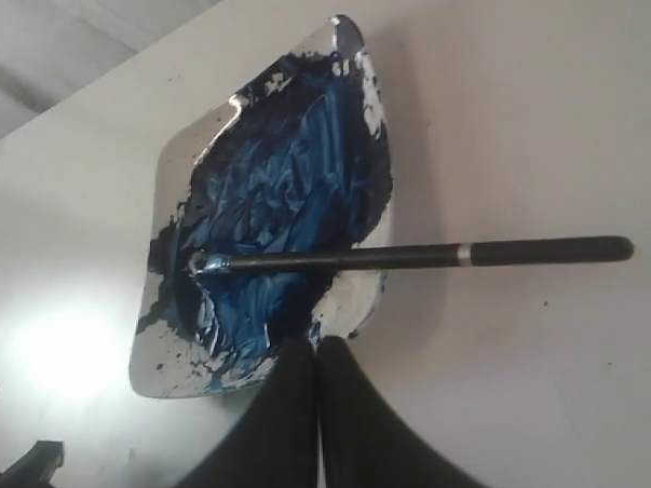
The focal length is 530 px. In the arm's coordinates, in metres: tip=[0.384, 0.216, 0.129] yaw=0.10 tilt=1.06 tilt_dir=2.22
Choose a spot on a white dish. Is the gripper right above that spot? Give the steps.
White dish: at (160, 363)
Where the gripper would land: (532, 444)
Gap right in the picture ~ -0.243 m
Gap up in the picture ~ 0.068 m
Picture right, in the arm's axes = (cos(yaw), sin(yaw)) = (cos(0.10), sin(0.10)) = (0.995, 0.100)
Picture up, in the arm's axes = (-sin(yaw), cos(yaw)) = (-0.100, 0.995)
Move = gap right * picture right + gap up * picture up = -0.243 * (0.995, 0.100) + 0.068 * (-0.100, 0.995) = (-0.249, 0.043) m
Target = tip + move = (0.384, 0.216) + (-0.249, 0.043) = (0.135, 0.259) m
Distance to move = sqrt((-0.249)**2 + 0.043**2) = 0.253 m
Lined up (within 0.02 m)? 0.253 >= 0.02, so no
